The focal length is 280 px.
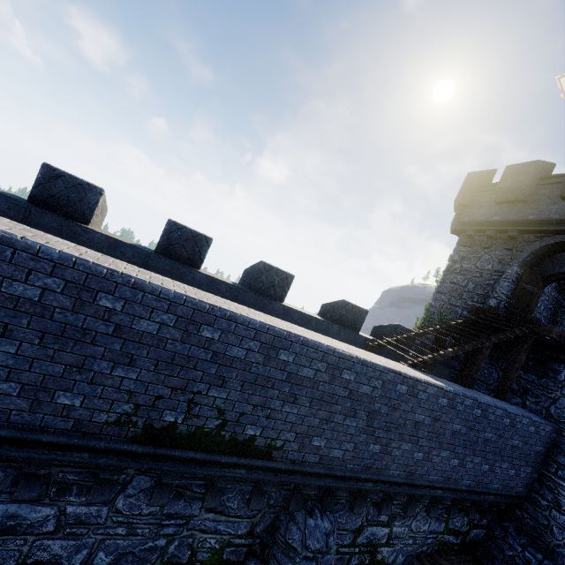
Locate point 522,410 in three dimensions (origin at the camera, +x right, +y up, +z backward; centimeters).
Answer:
(808, -430, -952)

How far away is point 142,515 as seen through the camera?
523cm

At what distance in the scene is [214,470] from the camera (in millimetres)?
5160

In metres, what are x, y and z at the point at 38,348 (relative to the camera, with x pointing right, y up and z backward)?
(-3.25, -0.88, -3.76)

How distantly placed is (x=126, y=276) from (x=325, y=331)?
7.47 metres

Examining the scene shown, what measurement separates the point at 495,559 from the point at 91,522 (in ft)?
40.6

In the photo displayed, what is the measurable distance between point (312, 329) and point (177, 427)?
19.9ft

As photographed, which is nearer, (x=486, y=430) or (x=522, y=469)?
(x=486, y=430)

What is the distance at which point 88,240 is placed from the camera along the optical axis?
7.11m

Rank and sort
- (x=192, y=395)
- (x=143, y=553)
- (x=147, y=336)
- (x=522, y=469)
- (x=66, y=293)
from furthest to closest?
(x=522, y=469)
(x=143, y=553)
(x=192, y=395)
(x=147, y=336)
(x=66, y=293)

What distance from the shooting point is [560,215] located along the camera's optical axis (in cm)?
1141

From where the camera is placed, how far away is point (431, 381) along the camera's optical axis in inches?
268

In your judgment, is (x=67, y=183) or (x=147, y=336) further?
(x=67, y=183)

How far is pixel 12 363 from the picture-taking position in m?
3.69

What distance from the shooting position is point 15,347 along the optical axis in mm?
3670

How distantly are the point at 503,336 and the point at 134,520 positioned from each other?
11.0m

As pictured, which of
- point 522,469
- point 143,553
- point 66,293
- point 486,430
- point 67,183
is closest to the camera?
point 66,293

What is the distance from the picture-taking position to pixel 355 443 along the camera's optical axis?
6.18 meters

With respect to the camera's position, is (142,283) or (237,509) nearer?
(142,283)

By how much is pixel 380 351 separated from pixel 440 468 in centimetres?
440

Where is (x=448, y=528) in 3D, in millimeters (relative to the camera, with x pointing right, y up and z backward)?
(5343, -7894, -9070)

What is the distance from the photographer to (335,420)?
586 centimetres

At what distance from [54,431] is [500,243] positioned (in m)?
17.1
